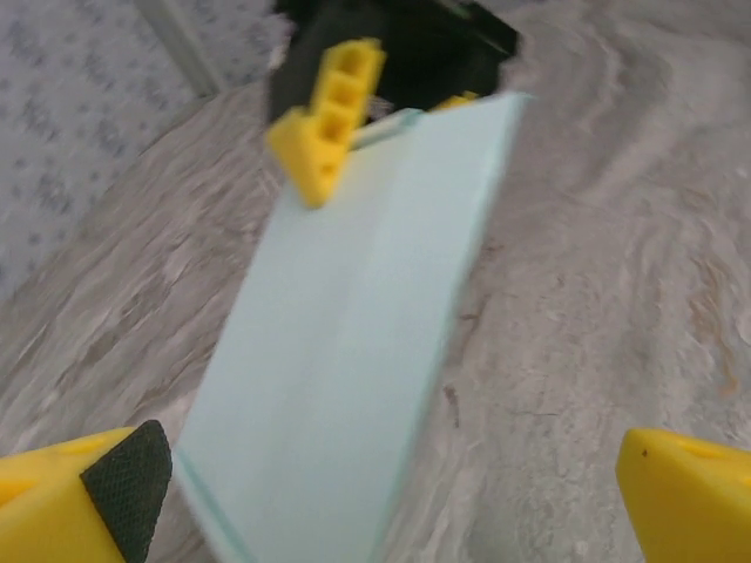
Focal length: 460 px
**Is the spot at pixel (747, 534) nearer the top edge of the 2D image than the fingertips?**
No.

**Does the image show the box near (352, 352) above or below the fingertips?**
Above.

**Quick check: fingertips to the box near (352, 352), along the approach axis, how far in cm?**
~4.4 centimeters.

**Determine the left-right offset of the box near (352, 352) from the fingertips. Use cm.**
1.0 centimeters to the left.

